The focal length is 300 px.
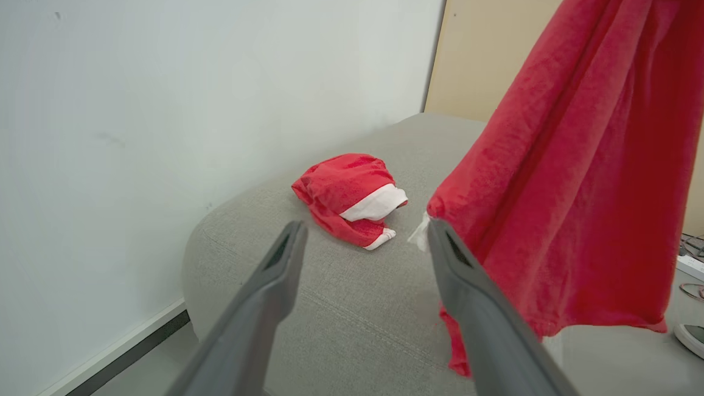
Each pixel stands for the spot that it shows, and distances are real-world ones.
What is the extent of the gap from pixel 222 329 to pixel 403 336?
29.9cm

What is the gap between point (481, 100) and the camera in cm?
138.3

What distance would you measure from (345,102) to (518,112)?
32.15 inches

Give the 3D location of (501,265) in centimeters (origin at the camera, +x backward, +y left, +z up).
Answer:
(-19.4, -10.0, -4.5)

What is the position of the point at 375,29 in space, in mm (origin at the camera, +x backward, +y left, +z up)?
(-959, -77, 543)

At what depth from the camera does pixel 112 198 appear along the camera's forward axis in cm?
46.8

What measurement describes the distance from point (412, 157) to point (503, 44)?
95.0 cm

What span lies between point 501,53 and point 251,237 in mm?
1332

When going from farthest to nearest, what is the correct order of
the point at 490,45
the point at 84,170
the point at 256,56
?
the point at 490,45 → the point at 256,56 → the point at 84,170

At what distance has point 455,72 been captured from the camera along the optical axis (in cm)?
140.6

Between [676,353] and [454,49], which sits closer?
[676,353]

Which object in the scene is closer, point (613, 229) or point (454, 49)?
point (613, 229)

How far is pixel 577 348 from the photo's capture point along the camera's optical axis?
705 millimetres

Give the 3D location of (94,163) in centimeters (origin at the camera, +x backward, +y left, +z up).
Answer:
(-43.1, 37.8, 5.1)

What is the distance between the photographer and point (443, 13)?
4.550ft

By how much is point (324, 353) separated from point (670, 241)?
0.338 m

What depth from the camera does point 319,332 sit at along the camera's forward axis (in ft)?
1.154

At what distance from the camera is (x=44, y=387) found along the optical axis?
449mm

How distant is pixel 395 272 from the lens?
37.6cm

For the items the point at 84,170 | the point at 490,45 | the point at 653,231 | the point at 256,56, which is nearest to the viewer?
the point at 653,231

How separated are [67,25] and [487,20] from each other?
139.4cm

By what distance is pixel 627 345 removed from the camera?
71.4cm

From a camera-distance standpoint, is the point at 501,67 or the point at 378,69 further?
the point at 501,67
